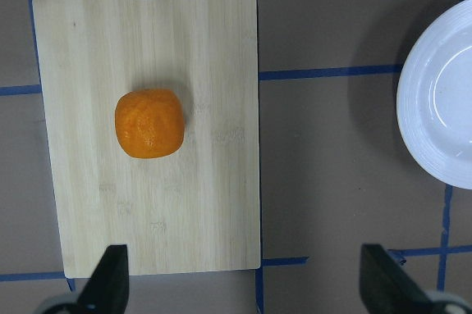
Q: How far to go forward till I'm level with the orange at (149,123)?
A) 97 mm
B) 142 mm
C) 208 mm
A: C)
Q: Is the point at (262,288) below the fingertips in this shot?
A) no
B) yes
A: B)
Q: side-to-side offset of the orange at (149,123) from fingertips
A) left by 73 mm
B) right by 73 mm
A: A)
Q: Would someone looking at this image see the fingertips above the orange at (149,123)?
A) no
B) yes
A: A)
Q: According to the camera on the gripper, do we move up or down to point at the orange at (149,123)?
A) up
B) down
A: A)
